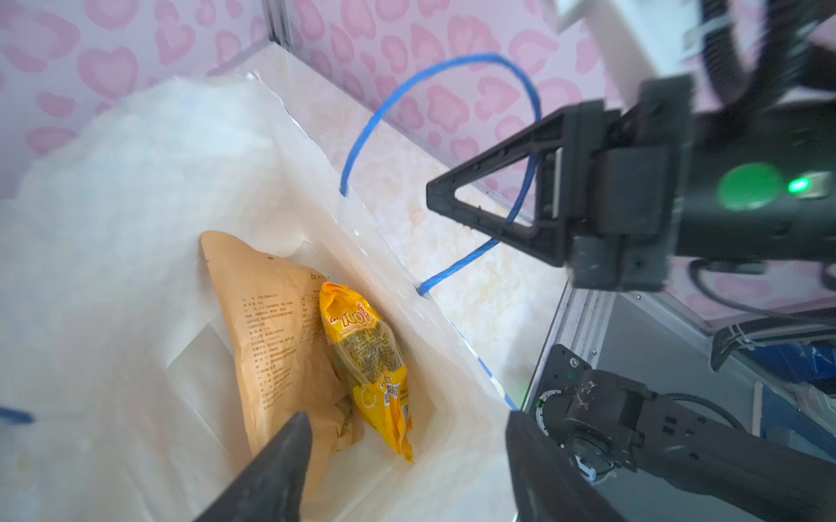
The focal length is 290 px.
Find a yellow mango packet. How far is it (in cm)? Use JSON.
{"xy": [361, 338], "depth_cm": 29.3}
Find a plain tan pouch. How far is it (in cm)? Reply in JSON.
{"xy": [291, 377], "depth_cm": 29.9}
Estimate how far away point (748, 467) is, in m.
0.24
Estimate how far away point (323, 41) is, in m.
0.58
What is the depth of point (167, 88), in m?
0.17
